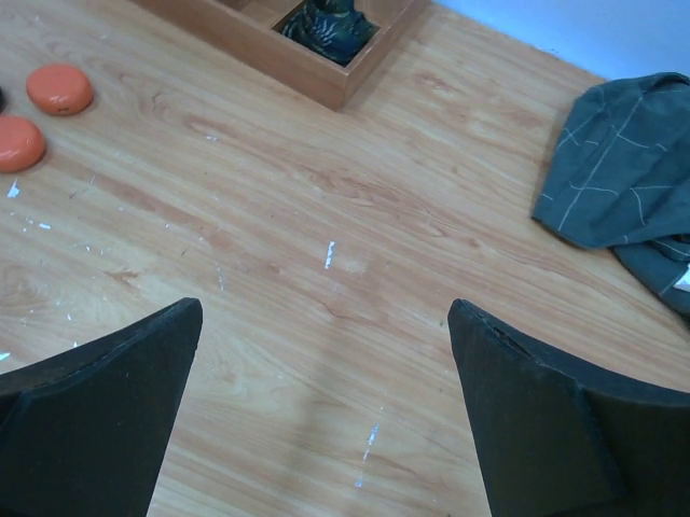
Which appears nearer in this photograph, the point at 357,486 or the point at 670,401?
the point at 670,401

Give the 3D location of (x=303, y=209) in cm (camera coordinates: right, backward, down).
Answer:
(-3.4, -36.8, -4.0)

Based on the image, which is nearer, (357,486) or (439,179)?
(357,486)

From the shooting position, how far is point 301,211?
36.6 centimetres

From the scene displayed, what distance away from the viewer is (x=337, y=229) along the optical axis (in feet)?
1.20

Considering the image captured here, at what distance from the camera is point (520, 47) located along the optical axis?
0.54 metres

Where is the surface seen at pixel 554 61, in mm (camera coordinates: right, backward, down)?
(278, -542, -253)

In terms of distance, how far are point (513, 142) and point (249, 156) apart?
0.28m

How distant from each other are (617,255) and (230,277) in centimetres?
36.5

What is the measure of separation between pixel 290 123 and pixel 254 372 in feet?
0.79

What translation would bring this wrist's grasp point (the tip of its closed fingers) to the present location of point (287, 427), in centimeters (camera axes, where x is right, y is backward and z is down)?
(-3.1, -13.7, 9.8)

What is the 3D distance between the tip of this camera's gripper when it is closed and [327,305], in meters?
0.18

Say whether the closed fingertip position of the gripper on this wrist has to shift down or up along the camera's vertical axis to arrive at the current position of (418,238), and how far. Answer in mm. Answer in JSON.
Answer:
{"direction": "up", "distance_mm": 35}

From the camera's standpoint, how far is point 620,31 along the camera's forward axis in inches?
20.50

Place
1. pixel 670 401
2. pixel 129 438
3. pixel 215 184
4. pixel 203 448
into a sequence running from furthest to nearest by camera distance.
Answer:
pixel 215 184 → pixel 203 448 → pixel 129 438 → pixel 670 401

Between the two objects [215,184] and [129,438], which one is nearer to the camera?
[129,438]

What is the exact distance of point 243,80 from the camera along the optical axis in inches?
16.69

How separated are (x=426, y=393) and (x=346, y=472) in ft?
0.27

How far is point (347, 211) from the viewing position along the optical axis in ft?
1.23

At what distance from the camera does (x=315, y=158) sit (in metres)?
0.40

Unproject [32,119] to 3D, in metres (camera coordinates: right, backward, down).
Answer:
(-0.267, -0.358, -0.118)

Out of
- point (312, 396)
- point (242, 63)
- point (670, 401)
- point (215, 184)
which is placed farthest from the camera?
point (242, 63)

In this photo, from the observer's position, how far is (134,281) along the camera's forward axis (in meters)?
0.31

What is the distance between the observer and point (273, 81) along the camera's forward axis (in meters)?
0.43

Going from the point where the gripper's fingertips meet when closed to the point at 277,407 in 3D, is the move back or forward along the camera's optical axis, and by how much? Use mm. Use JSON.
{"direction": "forward", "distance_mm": 141}

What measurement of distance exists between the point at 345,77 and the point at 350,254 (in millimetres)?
168

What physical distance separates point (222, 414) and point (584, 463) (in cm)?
25.6
